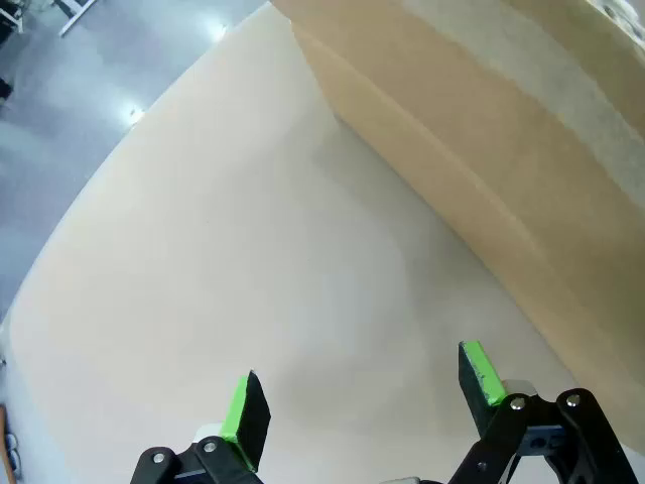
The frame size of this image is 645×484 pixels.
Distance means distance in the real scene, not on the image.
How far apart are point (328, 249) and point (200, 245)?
0.346 ft

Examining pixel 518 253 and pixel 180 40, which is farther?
pixel 180 40

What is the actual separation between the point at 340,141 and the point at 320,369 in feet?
0.549

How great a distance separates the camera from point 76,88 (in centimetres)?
169.6

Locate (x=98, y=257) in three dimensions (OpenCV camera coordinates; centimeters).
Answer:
(-21.7, 1.2, 31.2)

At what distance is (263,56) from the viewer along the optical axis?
0.297 metres

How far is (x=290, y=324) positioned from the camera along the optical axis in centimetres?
25.7

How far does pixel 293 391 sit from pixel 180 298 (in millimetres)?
118

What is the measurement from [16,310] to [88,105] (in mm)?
1780

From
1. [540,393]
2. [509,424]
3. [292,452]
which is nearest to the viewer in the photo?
[509,424]

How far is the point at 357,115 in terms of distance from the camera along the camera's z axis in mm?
212

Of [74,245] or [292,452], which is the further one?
[74,245]

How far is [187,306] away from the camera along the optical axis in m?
0.279

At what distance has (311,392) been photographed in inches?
9.71

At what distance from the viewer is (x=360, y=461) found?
0.231 m

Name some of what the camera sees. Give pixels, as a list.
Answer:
- box wall (484, 151)

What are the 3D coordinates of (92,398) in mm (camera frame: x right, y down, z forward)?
(-229, 154, 294)

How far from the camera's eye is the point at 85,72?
1702mm
